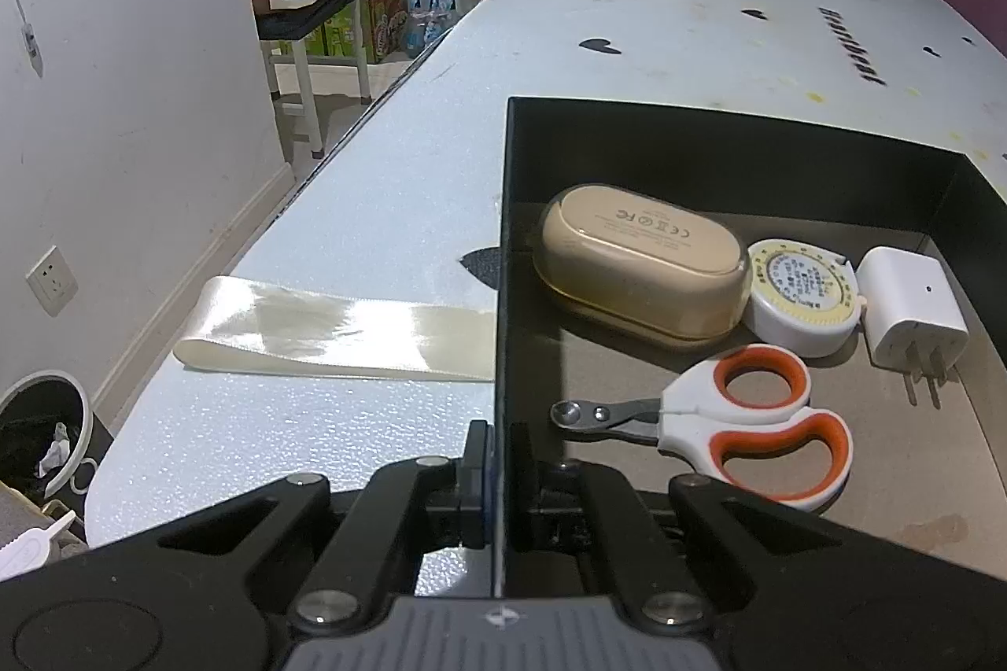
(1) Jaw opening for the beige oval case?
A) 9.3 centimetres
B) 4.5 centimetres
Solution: B
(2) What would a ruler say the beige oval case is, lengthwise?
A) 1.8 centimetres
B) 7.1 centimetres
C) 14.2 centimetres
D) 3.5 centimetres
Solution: B
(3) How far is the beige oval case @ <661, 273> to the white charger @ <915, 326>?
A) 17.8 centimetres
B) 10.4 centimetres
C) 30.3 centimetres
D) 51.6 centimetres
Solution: B
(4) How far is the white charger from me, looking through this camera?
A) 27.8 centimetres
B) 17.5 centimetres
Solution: B
